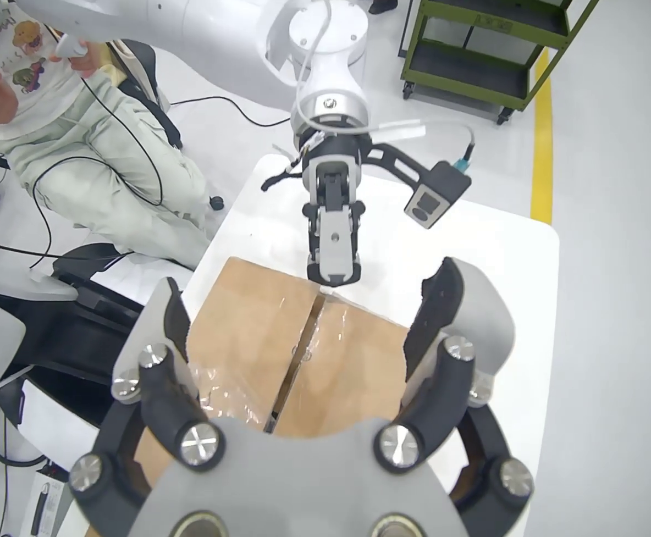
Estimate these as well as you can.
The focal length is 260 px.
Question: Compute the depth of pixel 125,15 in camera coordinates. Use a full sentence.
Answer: The distance between the lens and pixel 125,15 is 231 millimetres.

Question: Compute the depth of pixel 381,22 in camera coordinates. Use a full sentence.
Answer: The distance between the lens and pixel 381,22 is 1824 millimetres.

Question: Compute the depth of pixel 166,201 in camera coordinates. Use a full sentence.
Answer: The distance between the lens and pixel 166,201 is 725 millimetres.

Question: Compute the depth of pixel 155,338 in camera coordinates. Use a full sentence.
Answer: The distance between the lens and pixel 155,338 is 84 millimetres.

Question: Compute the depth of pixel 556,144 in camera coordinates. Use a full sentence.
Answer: The distance between the lens and pixel 556,144 is 1352 millimetres.

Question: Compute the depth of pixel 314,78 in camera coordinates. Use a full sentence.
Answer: The distance between the lens and pixel 314,78 is 232 millimetres.

